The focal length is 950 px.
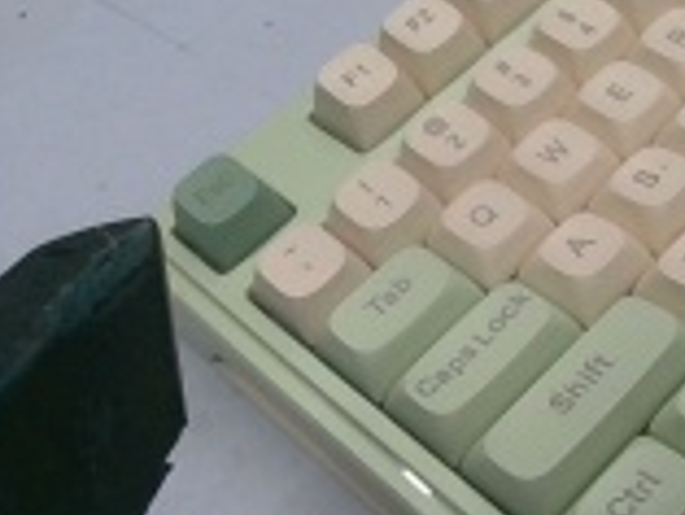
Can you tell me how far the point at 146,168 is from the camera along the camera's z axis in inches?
10.71

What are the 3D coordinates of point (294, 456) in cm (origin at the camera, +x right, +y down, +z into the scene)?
(-0.9, 4.0, 19.1)

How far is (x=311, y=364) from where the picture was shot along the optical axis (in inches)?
6.64

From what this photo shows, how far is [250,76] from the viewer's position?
283mm

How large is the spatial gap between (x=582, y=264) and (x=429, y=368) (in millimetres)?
31

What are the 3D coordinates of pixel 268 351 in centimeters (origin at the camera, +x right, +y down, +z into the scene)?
(-1.3, 1.7, 17.6)

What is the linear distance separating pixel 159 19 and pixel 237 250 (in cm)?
15.7

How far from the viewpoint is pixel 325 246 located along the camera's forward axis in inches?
6.90

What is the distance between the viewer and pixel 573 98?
0.187 m

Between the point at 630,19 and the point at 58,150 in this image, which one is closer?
the point at 630,19

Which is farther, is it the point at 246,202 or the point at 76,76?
the point at 76,76

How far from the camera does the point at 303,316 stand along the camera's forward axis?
171mm

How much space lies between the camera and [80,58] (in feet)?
1.057

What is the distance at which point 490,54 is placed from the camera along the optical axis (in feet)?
0.670

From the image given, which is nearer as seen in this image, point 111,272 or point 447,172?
point 111,272

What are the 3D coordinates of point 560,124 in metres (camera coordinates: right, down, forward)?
(0.042, -0.025, 0.179)

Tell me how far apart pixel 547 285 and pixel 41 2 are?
0.257 metres

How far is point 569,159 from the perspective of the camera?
173 mm

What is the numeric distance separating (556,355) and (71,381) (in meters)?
0.089

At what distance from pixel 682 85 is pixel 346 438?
3.67 inches

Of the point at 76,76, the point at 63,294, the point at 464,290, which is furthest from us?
the point at 76,76

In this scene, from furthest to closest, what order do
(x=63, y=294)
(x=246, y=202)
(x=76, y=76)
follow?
(x=76, y=76), (x=246, y=202), (x=63, y=294)

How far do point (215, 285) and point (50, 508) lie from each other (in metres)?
0.108
